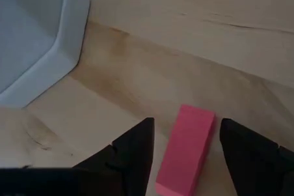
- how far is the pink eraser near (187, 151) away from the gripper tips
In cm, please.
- 1.2cm
